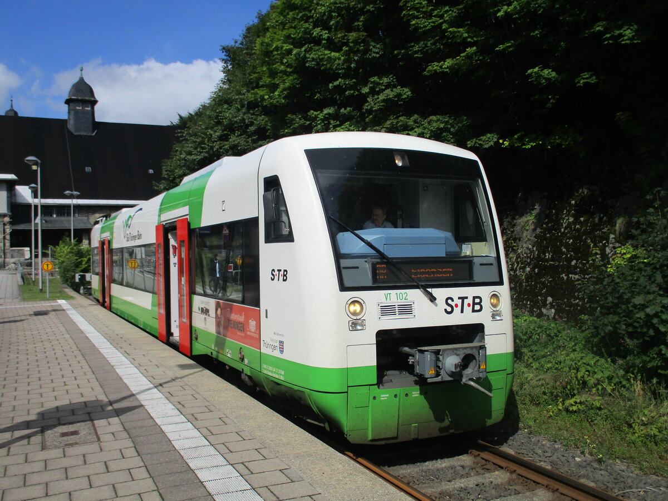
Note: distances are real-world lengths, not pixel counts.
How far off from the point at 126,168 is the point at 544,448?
226 ft

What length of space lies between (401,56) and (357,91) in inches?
72.4

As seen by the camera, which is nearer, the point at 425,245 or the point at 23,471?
the point at 23,471

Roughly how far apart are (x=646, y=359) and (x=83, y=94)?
73.6 meters

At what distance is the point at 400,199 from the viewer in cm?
594

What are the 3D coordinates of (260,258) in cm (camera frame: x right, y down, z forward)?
(-76, 8, 627)

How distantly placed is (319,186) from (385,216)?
745mm

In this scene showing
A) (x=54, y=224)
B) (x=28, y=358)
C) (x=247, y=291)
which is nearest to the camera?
(x=247, y=291)

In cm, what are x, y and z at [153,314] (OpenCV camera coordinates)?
(-370, 130, 1234)

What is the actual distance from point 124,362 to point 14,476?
510cm

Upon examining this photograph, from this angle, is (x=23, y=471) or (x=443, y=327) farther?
(x=443, y=327)

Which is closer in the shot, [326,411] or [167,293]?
[326,411]

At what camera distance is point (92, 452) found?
5055 mm

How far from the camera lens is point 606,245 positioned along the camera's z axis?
453 inches

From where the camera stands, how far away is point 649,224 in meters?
7.74

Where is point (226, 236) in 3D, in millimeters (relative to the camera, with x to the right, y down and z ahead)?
(-1341, -170, 7508)

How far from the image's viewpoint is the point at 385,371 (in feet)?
18.3

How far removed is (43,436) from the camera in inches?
219

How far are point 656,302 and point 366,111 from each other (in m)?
11.1

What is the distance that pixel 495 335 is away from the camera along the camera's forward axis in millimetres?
5805

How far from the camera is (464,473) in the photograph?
17.3 ft

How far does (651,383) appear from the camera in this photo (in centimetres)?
694

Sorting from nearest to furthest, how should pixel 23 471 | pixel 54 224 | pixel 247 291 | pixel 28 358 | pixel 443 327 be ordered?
pixel 23 471 < pixel 443 327 < pixel 247 291 < pixel 28 358 < pixel 54 224
